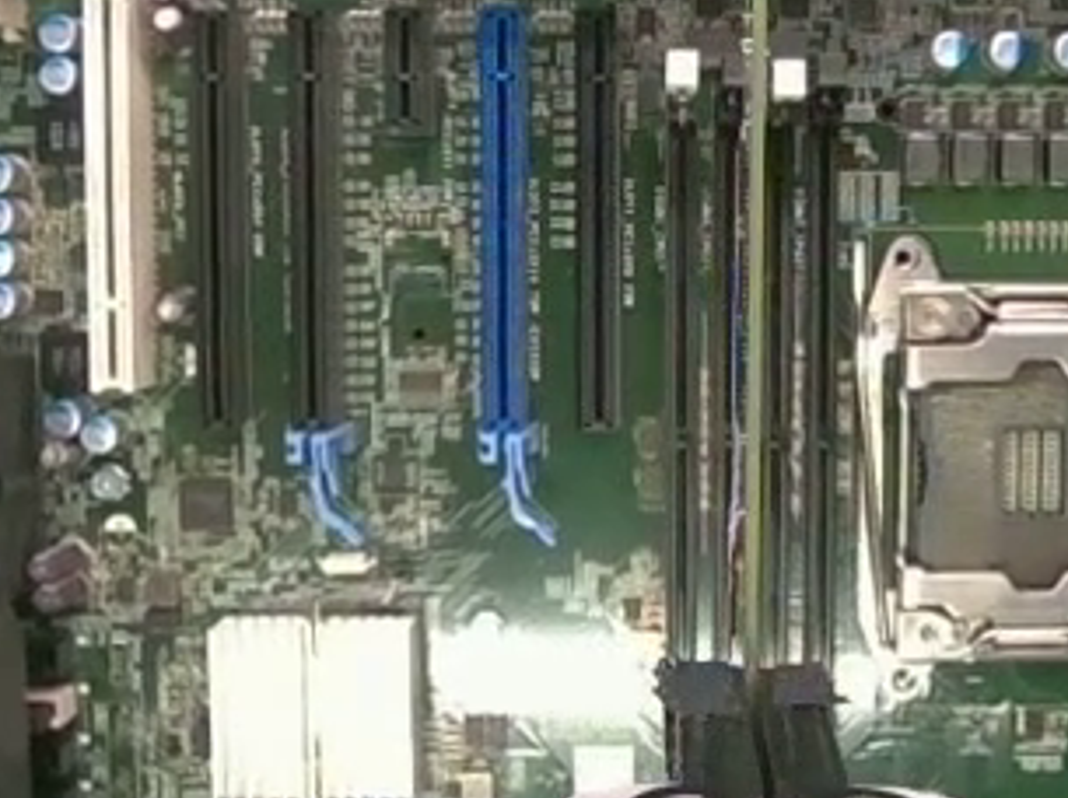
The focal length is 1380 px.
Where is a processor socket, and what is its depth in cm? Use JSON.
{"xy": [1038, 516], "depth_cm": 30.6}
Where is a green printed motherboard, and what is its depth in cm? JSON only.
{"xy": [597, 253], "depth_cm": 30.3}
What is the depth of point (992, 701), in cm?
31.0
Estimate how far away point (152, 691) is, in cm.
30.7
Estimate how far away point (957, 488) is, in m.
0.305
